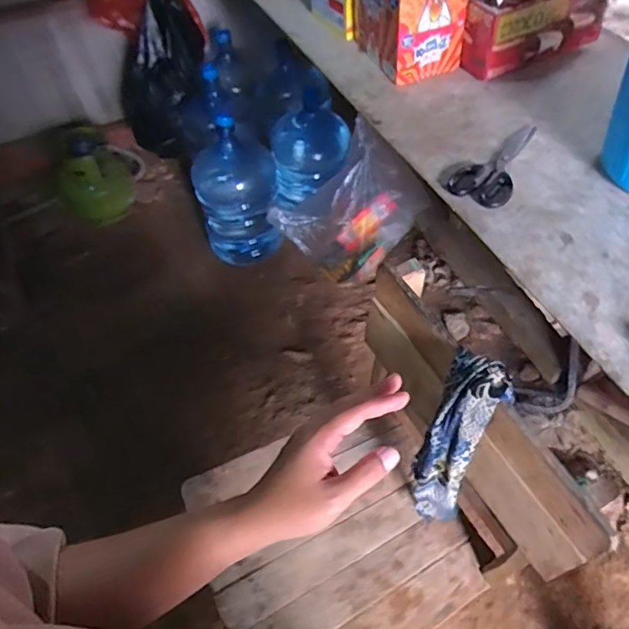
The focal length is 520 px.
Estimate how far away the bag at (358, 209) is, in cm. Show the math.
Edge pixels: (399, 157), (306, 256)
Real size ≈ 26.8 cm
Size in pixels = √((399 − 306)² + (256 − 157)²) = 136 px
Depth = focal length × real size / size in pixels = 520 × 26.8 / 136 = 102.5 cm
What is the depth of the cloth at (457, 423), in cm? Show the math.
Edge pixels: (492, 359), (429, 519)
Real size ≈ 22.6 cm
Size in pixels = √((492 − 429)² + (519 − 359)²) = 172 px
Depth = focal length × real size / size in pixels = 520 × 22.6 / 172 = 68.3 cm
